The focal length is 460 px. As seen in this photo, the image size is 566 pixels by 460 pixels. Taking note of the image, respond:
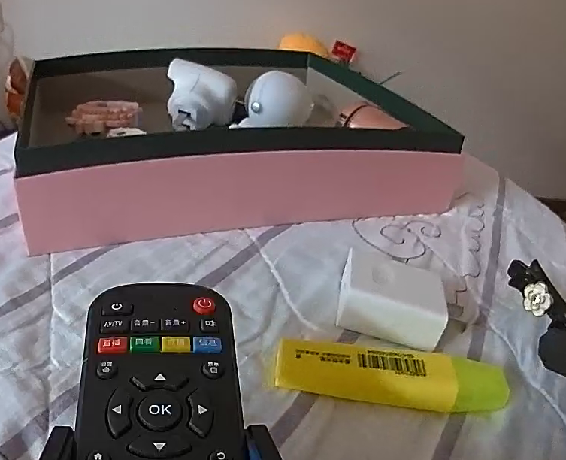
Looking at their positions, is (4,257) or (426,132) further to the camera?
(426,132)

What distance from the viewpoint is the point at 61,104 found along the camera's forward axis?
381mm

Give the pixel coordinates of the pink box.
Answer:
(241, 193)

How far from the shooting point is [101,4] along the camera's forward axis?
110.5 cm

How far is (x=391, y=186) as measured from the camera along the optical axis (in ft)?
0.955

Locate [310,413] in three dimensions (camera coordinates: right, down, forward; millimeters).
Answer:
(12, 66, 161)

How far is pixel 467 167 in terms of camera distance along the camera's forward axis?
1.352ft

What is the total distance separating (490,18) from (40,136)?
185.2 cm

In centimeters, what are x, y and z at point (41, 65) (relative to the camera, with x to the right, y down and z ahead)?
(-20.2, -15.8, 35.9)

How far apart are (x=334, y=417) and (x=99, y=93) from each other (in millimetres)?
358

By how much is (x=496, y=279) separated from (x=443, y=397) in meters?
0.121

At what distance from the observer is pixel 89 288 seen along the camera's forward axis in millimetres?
196

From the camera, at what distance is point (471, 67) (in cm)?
168.2

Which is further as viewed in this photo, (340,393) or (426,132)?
(426,132)

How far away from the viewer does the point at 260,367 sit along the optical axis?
0.575 ft

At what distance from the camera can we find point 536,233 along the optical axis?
32.9cm

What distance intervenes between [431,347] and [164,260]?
0.440 feet

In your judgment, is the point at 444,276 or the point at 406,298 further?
the point at 444,276
